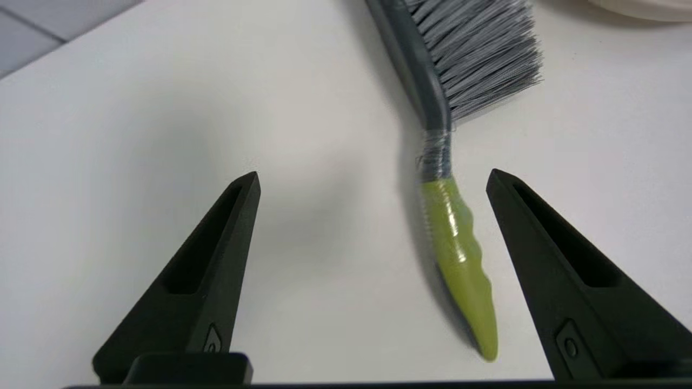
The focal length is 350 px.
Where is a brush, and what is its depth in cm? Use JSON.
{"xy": [460, 42], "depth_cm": 20.2}
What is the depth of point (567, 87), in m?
0.234
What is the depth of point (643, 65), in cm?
23.0
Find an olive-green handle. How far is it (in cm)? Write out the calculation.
Location: (450, 220)
Endpoints: (438, 180), (487, 360)
Size in the image = √((487 - 438)² + (360 - 180)²) = 187 px
Real size ≈ 11.3 cm
Depth = focal length × real size / size in the image = 350 × 11.3 / 187 = 21.1 cm
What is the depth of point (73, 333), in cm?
25.9
